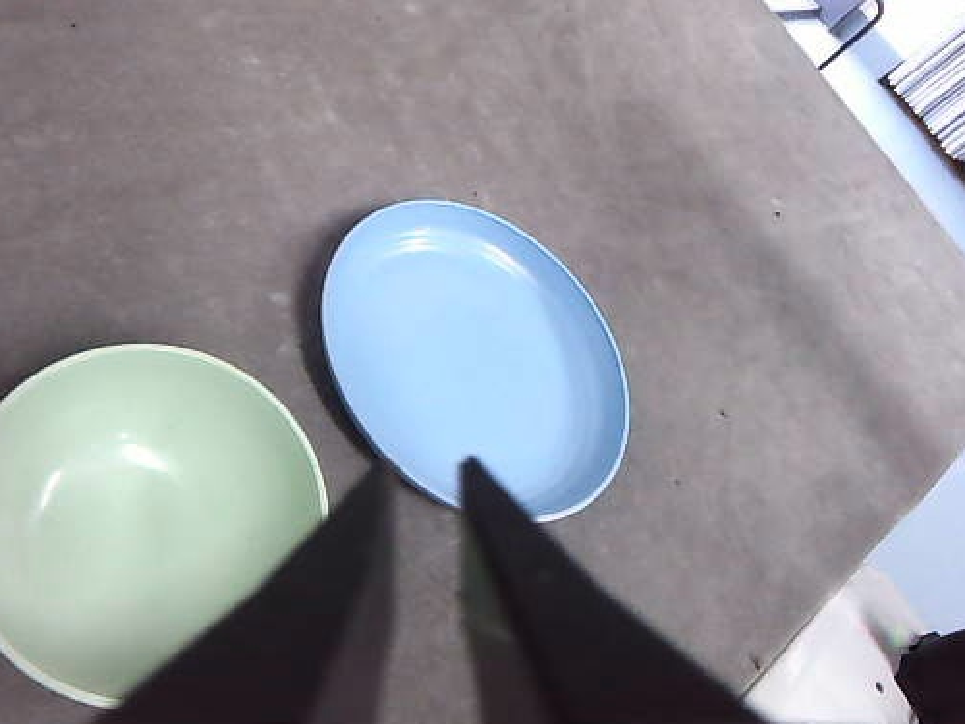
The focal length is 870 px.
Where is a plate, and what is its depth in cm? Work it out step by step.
Location: (468, 346)
Opposite edges: (347, 235), (603, 490)
Size in pixels = √((603 - 347)² + (490 - 235)²) = 361 px
Real size ≈ 19.9 cm
Depth = focal length · real size / size in pixels = 870 · 19.9 / 361 = 48.0 cm
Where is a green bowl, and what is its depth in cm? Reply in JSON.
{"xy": [137, 485], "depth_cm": 38.5}
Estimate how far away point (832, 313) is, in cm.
74.5
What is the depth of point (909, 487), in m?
0.668
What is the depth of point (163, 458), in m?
0.394
